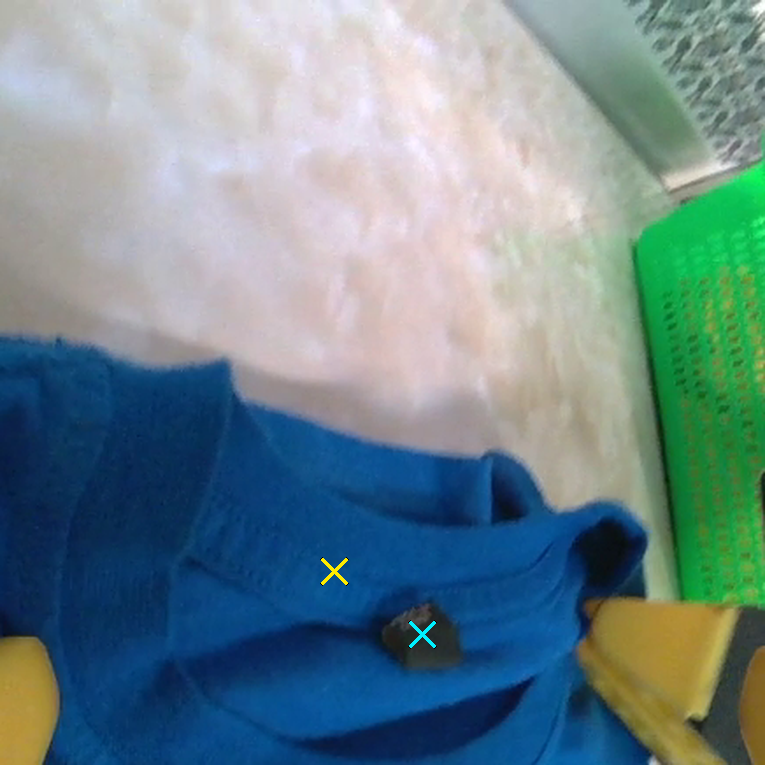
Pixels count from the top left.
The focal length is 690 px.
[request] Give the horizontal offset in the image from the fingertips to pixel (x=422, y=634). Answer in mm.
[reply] Right: 6mm
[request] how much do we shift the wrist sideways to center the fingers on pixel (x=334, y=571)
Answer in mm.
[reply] Left: 14mm
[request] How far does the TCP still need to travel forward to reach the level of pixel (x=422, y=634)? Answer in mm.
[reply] 53mm
